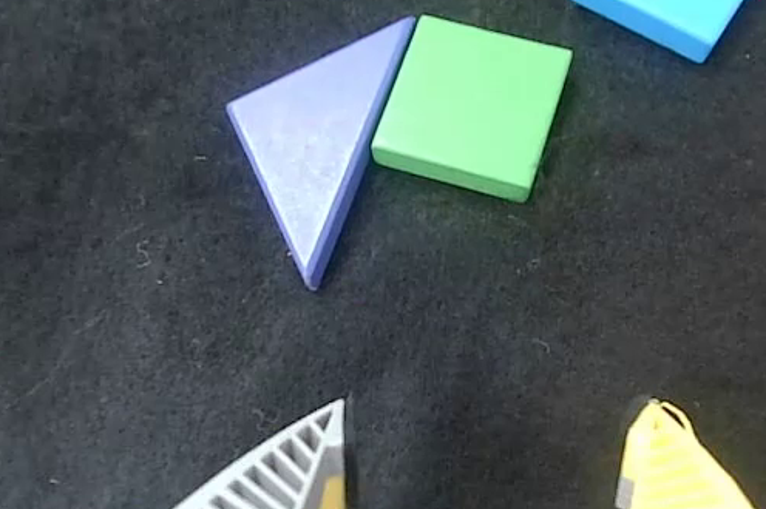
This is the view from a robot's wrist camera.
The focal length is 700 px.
gripper aperture needed for the green square? [centimetres] Answer: 3.7 centimetres
what depth is the purple triangle at
[centimetres] Answer: 16.1 centimetres
What's the camera's distance to the green square? [centimetres] Answer: 15.8 centimetres
